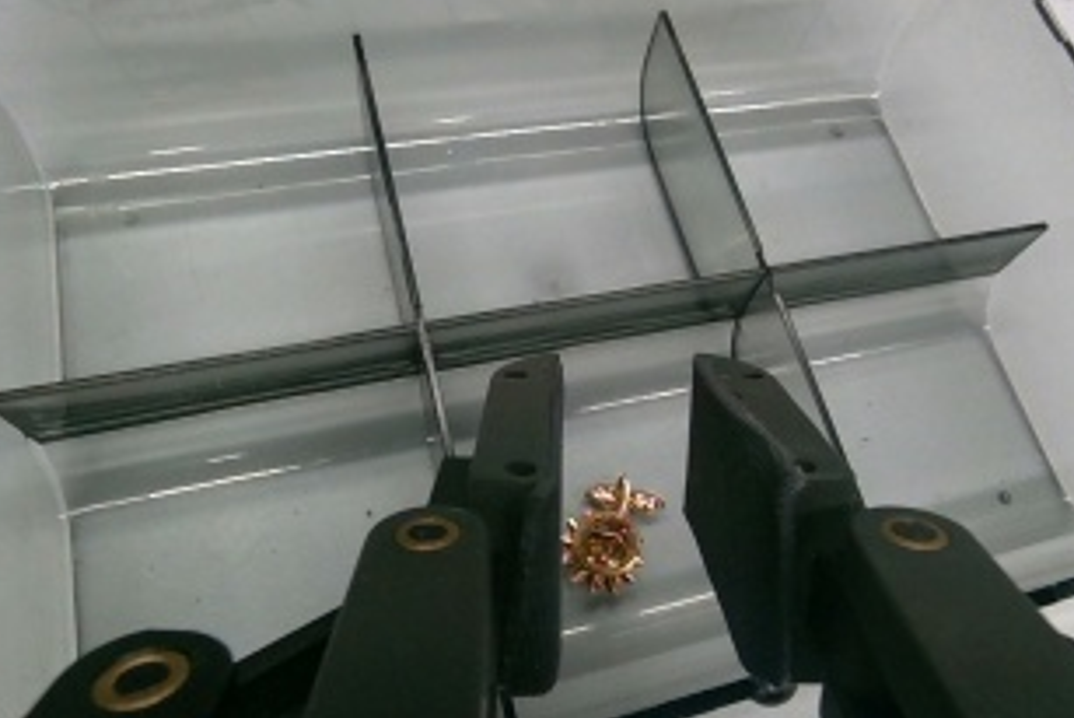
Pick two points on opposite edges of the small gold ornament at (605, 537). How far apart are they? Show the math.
True span ~ 2.0 cm
Endpoints: (588, 584), (628, 479)
Span in the image = sqrt((628 - 588)**2 + (584 - 479)**2) = 112 px
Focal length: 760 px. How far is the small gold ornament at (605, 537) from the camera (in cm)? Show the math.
Depth = focal length * true span / span in the image = 760 * 2.0 / 112 = 13.6 cm
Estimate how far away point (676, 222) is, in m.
0.160
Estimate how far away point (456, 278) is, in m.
0.147
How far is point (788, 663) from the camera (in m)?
0.080
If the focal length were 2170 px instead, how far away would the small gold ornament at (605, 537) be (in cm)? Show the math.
Depth = focal length * true span / span in the image = 2170 * 2.0 / 112 = 38.8 cm
